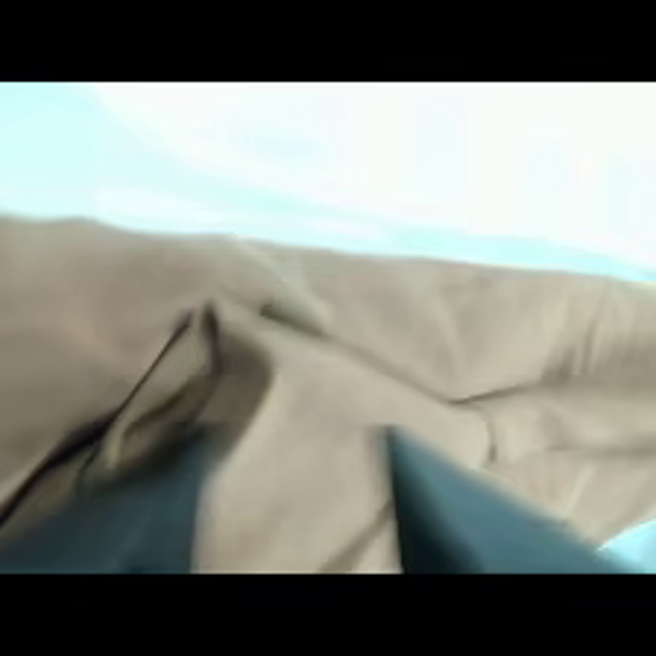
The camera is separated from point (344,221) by twenty-five centimetres.
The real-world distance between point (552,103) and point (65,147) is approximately twenty-two centimetres.
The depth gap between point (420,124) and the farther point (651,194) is thirteen centimetres.
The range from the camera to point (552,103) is thirty centimetres.
